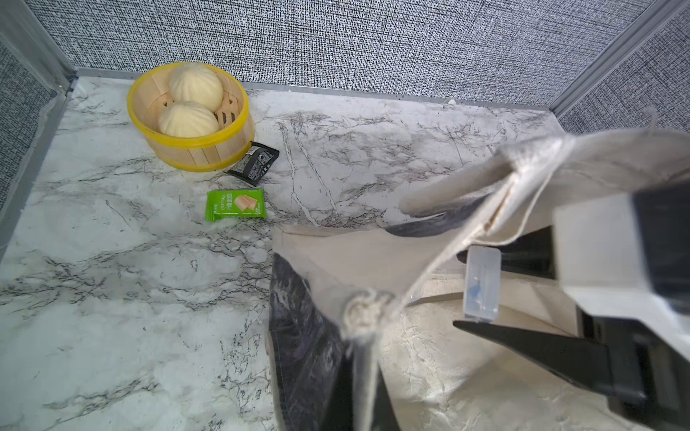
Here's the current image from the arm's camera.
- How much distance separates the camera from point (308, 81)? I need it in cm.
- Around 53.5cm.
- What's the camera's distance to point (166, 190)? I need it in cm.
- Estimated at 36.1cm.
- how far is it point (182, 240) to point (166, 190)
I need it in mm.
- Approximately 83mm.
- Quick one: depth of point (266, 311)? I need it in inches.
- It's 12.7in away.
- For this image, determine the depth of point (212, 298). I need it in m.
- Close to 0.315m.
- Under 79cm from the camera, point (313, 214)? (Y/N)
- Y.
